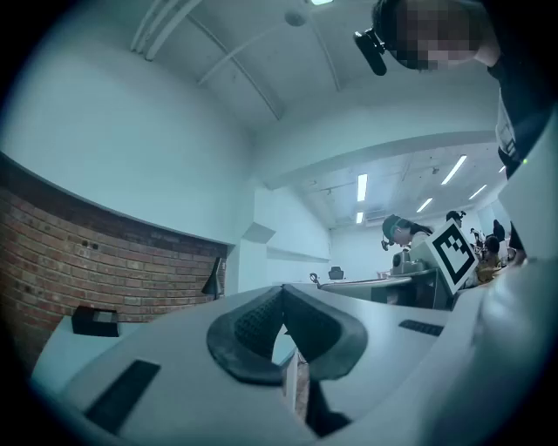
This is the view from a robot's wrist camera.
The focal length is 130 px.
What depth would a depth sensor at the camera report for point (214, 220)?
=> 42.4 inches.
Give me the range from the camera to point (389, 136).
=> 34.2 inches.
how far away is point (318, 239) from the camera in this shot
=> 153.6 inches.
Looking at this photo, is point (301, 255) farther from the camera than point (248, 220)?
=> Yes.
